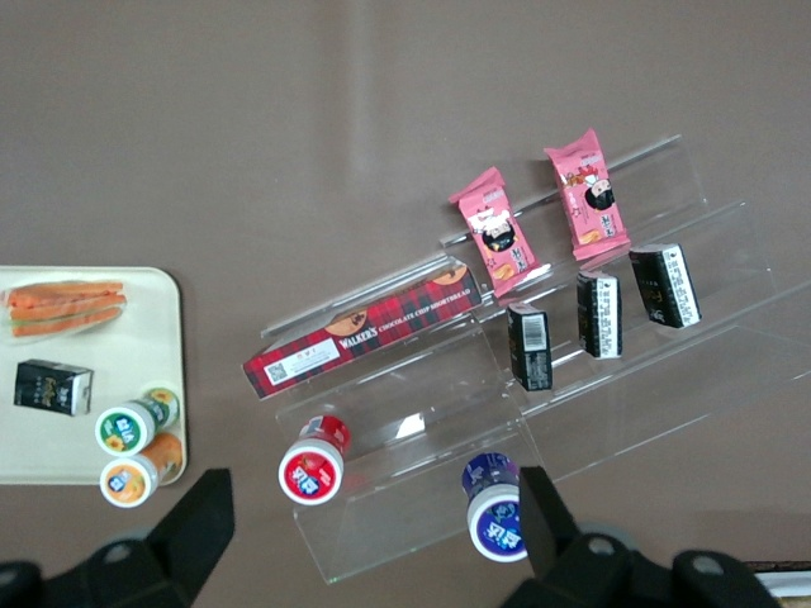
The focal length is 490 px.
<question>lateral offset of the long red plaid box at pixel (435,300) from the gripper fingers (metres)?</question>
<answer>Should be 0.031 m to the right.</answer>
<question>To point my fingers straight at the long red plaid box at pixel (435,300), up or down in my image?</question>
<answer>The gripper should go up.</answer>
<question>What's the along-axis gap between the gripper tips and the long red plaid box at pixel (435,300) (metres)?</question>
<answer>0.315 m or so.</answer>
